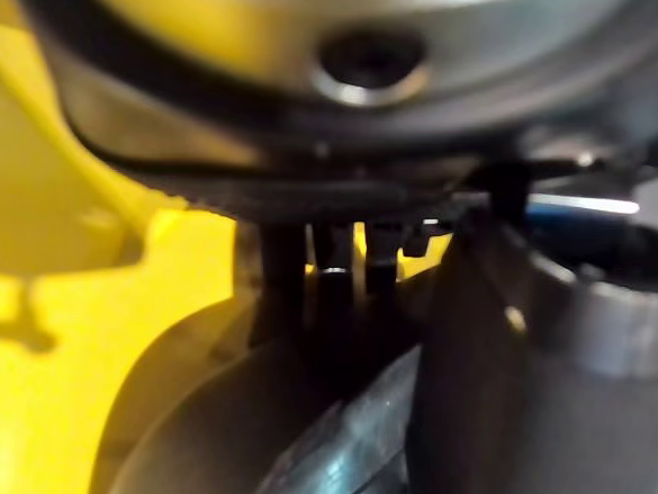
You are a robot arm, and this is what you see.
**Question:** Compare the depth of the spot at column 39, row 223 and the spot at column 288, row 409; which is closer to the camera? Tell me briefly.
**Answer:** The spot at column 288, row 409 is closer to the camera.

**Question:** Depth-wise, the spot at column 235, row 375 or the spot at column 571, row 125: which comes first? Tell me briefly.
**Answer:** The spot at column 571, row 125 is in front.

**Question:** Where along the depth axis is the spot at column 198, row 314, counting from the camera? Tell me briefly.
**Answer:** Roughly 11.5 centimetres.

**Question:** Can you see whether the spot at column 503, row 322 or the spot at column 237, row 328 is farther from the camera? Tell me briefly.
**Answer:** It would be the spot at column 237, row 328.

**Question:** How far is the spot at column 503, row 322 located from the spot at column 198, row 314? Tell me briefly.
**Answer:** Straight line: 9.8 centimetres.

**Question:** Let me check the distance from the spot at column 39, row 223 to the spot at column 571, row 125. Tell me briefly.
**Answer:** Straight line: 13.1 centimetres.

